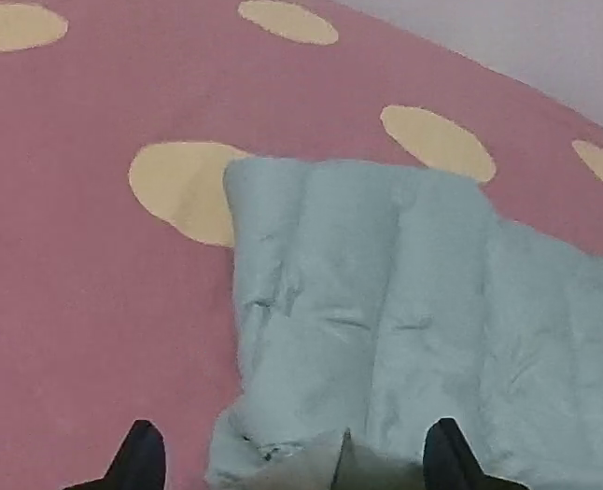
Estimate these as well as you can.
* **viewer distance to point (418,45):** 643mm
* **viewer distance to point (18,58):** 370mm
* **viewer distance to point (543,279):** 334mm
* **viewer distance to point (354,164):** 347mm
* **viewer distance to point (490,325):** 282mm
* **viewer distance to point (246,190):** 288mm
